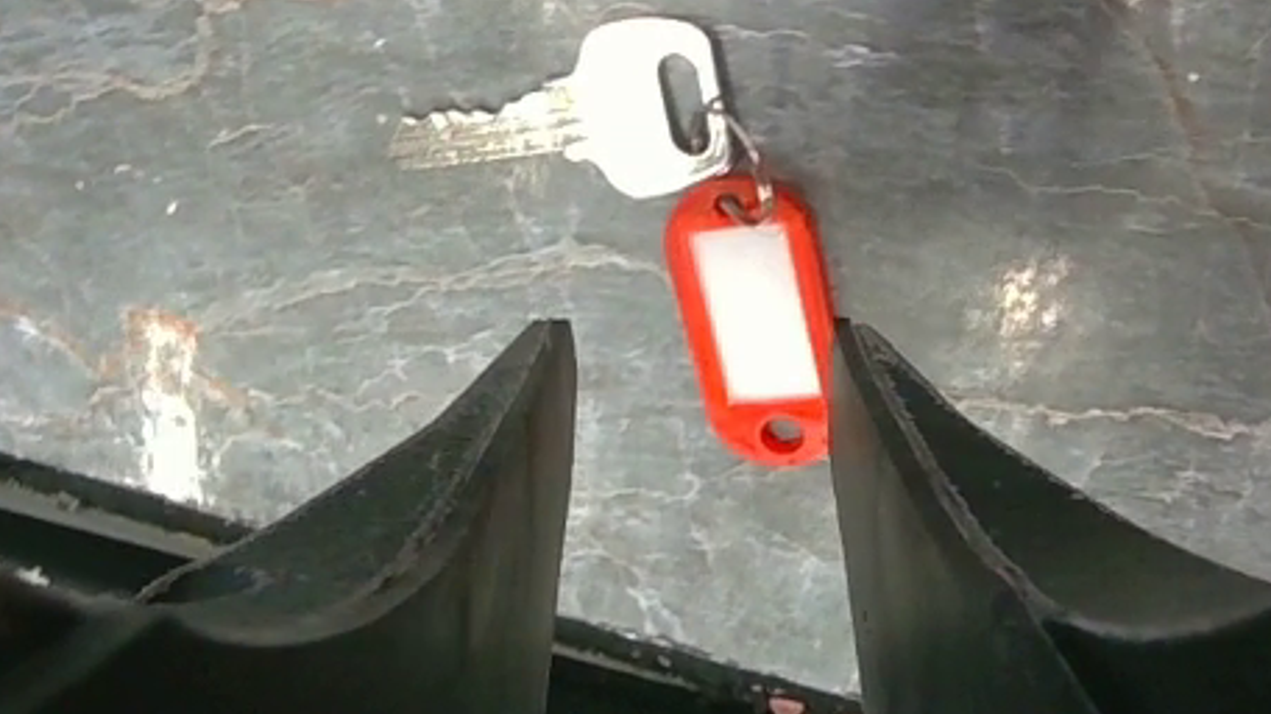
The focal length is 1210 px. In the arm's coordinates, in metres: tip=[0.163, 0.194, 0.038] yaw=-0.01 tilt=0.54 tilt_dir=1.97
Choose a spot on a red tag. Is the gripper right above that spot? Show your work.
Red tag: at (751, 280)
Where the gripper would land: (743, 266)
Error right in the picture ≈ 0.001 m
Error up in the picture ≈ -0.002 m
Picture right, in the arm's axes = (cos(yaw), sin(yaw)) = (cos(-0.01), sin(-0.01)) = (1.000, -0.010)
Picture up, in the arm's axes = (-sin(yaw), cos(yaw)) = (0.010, 1.000)
Move = error right * picture right + error up * picture up = 0.001 * (1.000, -0.010) + (-0.002) * (0.010, 1.000) = (0.001, -0.002) m
Goal = tip + move = (0.163, 0.194) + (0.001, -0.002) = (0.164, 0.192) m
Length of the move = sqrt(0.001^2 + (-0.002)^2) = 0.002 m
Lined up (within 0.02 m)? 0.002 < 0.02, so yes
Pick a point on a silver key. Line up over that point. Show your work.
Silver key: at (595, 118)
Where the gripper would land: (743, 266)
Error right in the picture ≈ -0.022 m
Error up in the picture ≈ 0.020 m
Picture right, in the arm's axes = (cos(yaw), sin(yaw)) = (cos(-0.01), sin(-0.01)) = (1.000, -0.010)
Picture up, in the arm's axes = (-sin(yaw), cos(yaw)) = (0.010, 1.000)
Move = error right * picture right + error up * picture up = -0.022 * (1.000, -0.010) + 0.020 * (0.010, 1.000) = (-0.022, 0.020) m
Goal = tip + move = (0.163, 0.194) + (-0.022, 0.020) = (0.141, 0.214) m
Length of the move = sqrt((-0.022)^2 + 0.020^2) = 0.030 m
Lined up before moving (within 0.02 m)? 0.030 >= 0.02, so no
